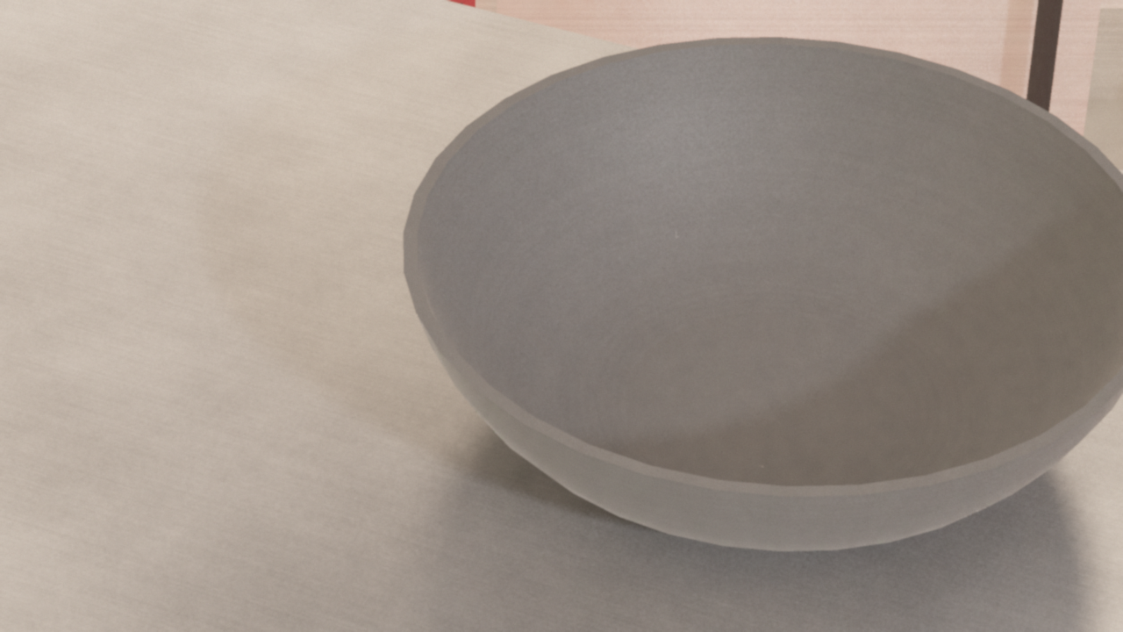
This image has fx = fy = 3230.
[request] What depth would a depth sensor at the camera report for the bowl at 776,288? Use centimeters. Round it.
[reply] 74 cm
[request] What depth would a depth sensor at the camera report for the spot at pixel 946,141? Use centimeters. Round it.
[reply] 74 cm
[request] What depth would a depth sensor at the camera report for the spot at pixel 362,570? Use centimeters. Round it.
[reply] 67 cm
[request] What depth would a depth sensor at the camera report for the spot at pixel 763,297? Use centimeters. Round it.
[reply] 74 cm
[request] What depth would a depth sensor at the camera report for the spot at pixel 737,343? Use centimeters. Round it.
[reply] 73 cm
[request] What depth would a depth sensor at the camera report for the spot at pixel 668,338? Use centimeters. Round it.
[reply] 73 cm
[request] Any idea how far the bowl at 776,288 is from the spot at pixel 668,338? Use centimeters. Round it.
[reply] 3 cm
